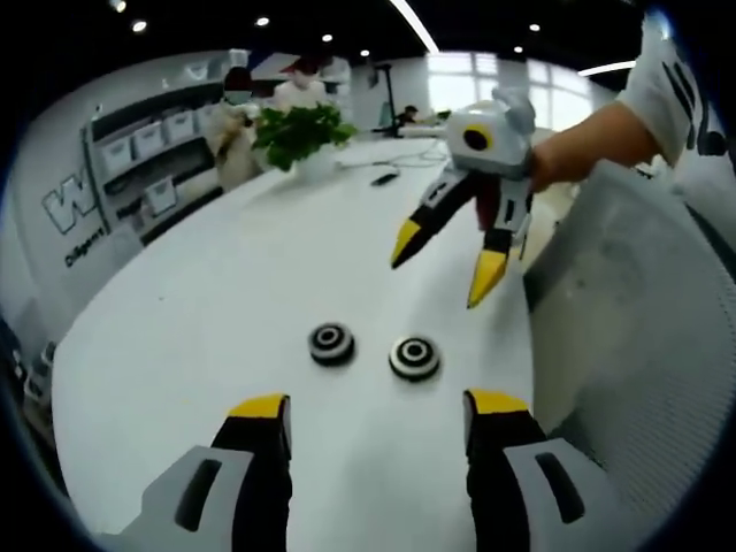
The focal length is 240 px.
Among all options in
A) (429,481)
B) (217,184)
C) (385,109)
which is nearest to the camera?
(429,481)

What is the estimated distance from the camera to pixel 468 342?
22.1 centimetres

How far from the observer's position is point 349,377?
208 mm

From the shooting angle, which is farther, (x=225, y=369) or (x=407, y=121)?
(x=407, y=121)

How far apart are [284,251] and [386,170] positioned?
0.547 metres

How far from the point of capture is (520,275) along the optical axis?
0.286 meters

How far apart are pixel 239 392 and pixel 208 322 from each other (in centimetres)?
14.1

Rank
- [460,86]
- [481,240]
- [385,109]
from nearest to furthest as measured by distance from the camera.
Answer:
1. [481,240]
2. [385,109]
3. [460,86]

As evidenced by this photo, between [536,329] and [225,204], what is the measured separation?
1.060m

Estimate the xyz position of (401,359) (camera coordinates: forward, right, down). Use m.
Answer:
(0.197, 0.024, 0.064)

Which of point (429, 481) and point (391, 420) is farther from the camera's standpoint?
point (391, 420)

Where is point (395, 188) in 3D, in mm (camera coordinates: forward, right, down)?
(618, 57, -253)

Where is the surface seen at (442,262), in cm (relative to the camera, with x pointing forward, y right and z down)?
(32.6, 9.4, -2.8)

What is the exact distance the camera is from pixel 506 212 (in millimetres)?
187

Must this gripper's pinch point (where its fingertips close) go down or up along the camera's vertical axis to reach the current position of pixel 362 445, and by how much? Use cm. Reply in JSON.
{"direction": "down", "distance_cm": 6.5}

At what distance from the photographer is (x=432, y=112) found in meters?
4.035

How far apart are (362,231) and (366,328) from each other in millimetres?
223

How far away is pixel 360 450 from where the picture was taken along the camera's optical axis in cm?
15.4

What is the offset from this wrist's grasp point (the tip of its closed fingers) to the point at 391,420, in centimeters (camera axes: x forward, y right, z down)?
(5.6, 1.1, 5.0)

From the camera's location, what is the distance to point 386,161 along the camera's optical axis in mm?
913

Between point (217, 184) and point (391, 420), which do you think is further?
point (217, 184)

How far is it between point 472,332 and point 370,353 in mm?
103

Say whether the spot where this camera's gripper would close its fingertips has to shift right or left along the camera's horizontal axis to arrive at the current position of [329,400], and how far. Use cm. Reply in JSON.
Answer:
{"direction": "left", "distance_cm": 4.1}

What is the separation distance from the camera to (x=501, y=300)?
0.256 metres

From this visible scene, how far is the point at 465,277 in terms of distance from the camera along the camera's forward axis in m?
0.297

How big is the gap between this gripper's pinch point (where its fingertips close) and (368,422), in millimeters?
77

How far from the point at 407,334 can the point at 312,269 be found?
0.182 m
